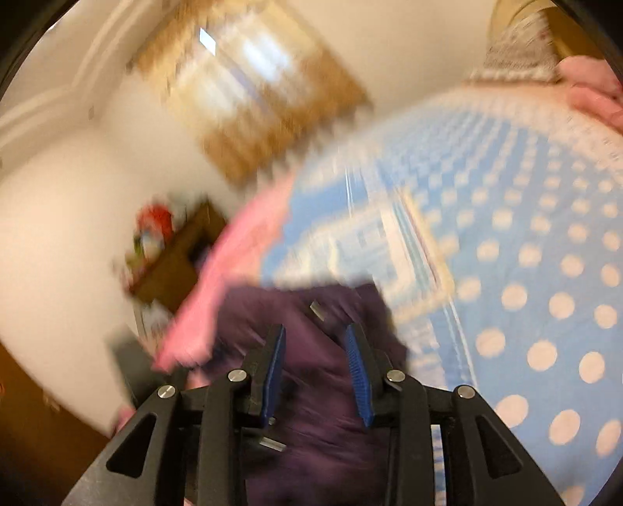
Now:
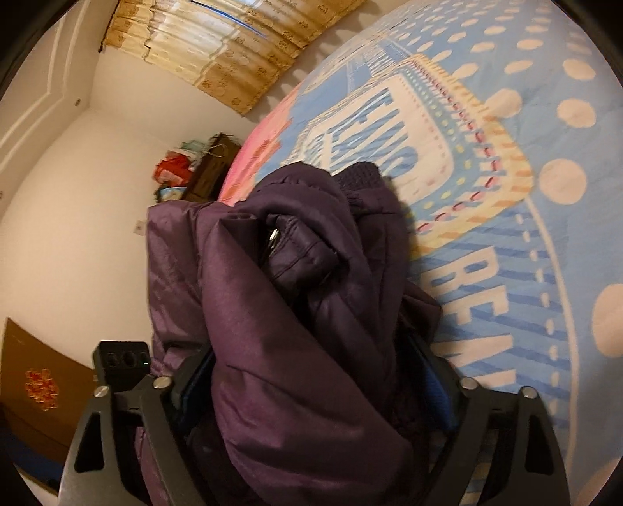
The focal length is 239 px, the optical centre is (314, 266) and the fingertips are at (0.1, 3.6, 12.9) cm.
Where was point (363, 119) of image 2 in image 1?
[362, 238]
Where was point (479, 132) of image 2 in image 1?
[432, 264]
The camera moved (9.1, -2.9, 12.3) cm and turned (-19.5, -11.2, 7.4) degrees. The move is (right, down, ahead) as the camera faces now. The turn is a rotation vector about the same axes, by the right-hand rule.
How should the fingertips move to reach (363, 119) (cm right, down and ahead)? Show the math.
In image 1: (362, 238)
Lens distortion: too large to triangulate
Depth ≈ 23.9 cm
Right of the camera ≈ 5.8 cm
Down from the camera ≈ -17.2 cm
From the fingertips = (right, down, depth) − fingertips = (5.8, -17.2, 23.9) − (0.1, 3.6, 12.9) = (5.7, -20.8, 11.0) cm
Is that point where the fingertips would close? no
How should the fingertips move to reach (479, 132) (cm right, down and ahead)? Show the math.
In image 1: (432, 264)
Lens distortion: too large to triangulate
Depth ≈ 11.2 cm
Right of the camera ≈ 11.0 cm
Down from the camera ≈ -8.9 cm
From the fingertips = (right, down, depth) − fingertips = (11.0, -8.9, 11.2) − (0.1, 3.6, 12.9) = (10.9, -12.5, -1.7) cm
Is that point where the fingertips would close? no
